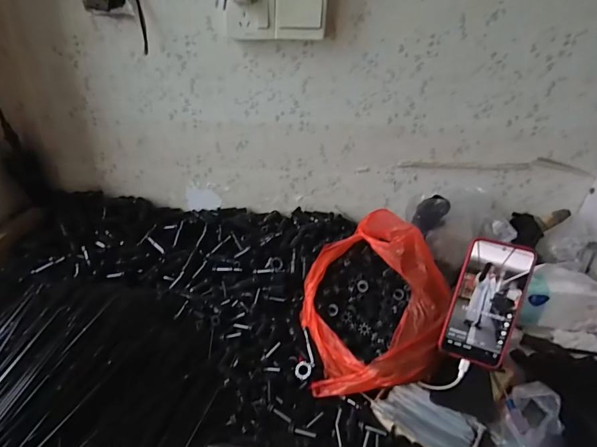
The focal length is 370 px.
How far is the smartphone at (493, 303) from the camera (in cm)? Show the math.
Opposite edges: (510, 243), (470, 362)
Physical size across the line of sight ~ 16.7 cm
Apparent size = sqrt((510 - 470)**2 + (362 - 243)**2) = 126 px
Depth = focal length * physical size / apparent size = 370 * 16.7 / 126 = 49.0 cm
